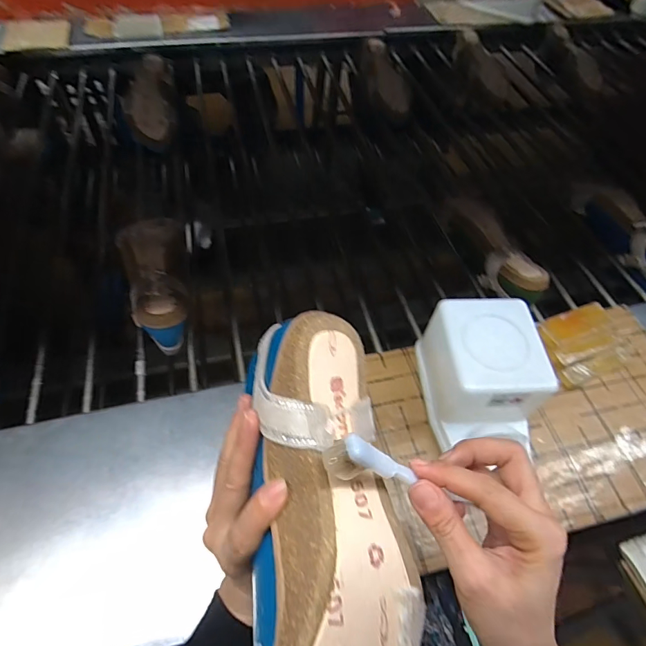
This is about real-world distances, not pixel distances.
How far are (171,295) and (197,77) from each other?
28.48 inches

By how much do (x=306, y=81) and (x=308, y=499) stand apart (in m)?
1.189

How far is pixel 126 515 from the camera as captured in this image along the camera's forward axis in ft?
1.318

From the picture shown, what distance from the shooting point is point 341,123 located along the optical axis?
1186 mm

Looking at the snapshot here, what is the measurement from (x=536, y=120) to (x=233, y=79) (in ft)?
2.394

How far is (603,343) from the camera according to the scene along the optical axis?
50.5 cm

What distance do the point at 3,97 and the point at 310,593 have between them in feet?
3.709

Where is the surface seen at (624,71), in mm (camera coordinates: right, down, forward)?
(915, -762, 1238)

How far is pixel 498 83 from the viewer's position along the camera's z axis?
3.166 ft

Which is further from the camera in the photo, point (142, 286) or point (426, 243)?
point (426, 243)

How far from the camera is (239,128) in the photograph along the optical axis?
3.368 ft

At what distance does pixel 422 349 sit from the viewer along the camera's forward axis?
48.9cm

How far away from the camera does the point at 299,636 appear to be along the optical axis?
0.181 meters

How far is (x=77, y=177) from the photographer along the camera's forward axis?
2.580 feet

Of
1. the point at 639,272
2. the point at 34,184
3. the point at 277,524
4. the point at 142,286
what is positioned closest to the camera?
the point at 277,524

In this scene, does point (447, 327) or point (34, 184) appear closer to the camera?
point (447, 327)

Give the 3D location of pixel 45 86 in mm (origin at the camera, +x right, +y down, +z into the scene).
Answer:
(-647, -551, 954)

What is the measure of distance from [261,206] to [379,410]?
2.571 feet

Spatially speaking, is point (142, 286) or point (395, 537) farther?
point (142, 286)

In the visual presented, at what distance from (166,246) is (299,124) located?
78.3 centimetres

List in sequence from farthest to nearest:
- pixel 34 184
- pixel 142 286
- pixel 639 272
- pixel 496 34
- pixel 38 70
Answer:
pixel 496 34 > pixel 38 70 > pixel 34 184 > pixel 639 272 > pixel 142 286

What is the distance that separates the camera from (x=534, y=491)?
241mm

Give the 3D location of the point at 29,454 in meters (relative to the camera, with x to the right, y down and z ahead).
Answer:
(-0.315, 0.141, 0.439)
